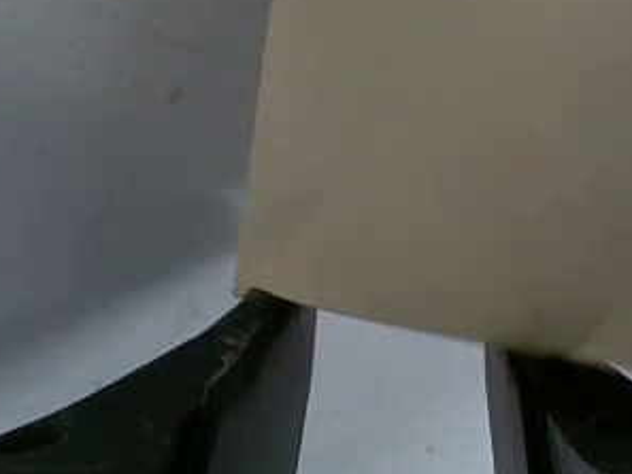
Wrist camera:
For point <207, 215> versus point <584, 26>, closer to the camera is point <584, 26>.
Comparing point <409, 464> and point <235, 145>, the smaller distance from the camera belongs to point <235, 145>.
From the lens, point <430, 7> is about 14.7 cm away.
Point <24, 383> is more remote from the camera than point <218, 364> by 5.0 cm.
